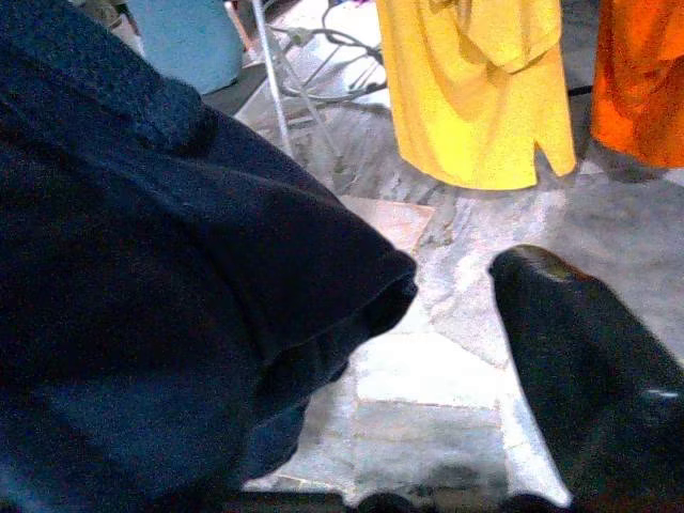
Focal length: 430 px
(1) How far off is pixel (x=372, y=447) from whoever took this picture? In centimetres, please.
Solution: 79.2 cm
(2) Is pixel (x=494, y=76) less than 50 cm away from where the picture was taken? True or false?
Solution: false
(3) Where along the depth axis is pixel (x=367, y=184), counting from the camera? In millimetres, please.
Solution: 1264 mm
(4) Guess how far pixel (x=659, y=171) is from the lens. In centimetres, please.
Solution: 93.9 cm
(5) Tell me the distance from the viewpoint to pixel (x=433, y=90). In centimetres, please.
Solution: 85.8 cm
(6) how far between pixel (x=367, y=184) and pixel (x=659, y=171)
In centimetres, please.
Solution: 70.1 cm
